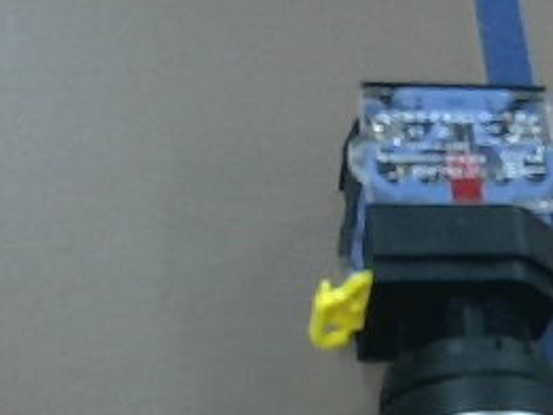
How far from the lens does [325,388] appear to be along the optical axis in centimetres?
16.8

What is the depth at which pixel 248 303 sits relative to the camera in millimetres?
175

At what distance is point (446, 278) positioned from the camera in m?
0.145

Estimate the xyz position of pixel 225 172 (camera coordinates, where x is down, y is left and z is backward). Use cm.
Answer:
(-0.6, 0.9, -18.9)

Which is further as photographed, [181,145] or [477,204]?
[181,145]

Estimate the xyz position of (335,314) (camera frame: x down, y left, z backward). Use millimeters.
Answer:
(16, -9, -153)

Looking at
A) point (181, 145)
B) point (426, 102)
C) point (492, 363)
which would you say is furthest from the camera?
point (181, 145)

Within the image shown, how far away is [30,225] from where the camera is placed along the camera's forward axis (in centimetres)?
18.2

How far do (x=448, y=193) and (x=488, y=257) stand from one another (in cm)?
1.3

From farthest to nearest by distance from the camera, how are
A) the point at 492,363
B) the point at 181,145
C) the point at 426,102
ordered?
the point at 181,145 > the point at 426,102 > the point at 492,363

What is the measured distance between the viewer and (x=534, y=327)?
0.504ft

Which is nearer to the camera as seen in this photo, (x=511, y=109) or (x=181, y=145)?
(x=511, y=109)

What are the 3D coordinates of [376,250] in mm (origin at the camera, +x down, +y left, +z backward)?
(6, -15, -147)

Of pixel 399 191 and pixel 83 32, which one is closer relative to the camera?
pixel 399 191

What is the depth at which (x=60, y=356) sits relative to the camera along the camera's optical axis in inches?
6.63

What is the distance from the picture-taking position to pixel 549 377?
14.0 cm

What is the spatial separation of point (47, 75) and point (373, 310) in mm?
86

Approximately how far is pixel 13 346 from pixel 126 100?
0.053 m

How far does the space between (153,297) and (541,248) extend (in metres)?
0.067

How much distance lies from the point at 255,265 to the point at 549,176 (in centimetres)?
5.5

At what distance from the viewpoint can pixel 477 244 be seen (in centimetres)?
14.8

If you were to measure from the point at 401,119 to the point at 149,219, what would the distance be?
0.051m

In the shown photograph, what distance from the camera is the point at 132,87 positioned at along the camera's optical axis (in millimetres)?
198
